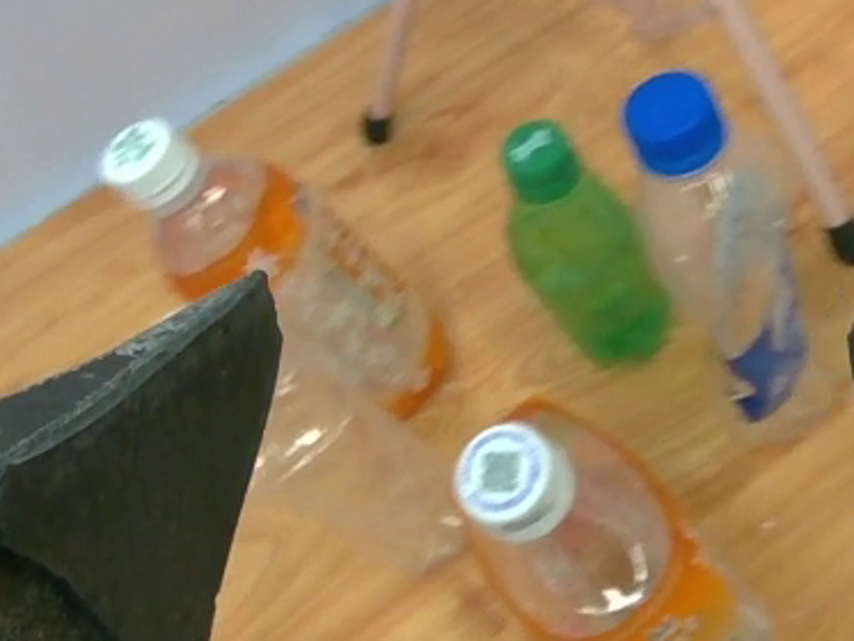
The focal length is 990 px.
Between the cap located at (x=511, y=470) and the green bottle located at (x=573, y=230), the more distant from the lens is the green bottle.
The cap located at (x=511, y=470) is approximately 1.4 inches in width.
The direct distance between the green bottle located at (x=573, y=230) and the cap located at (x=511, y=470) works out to 6.0 inches.
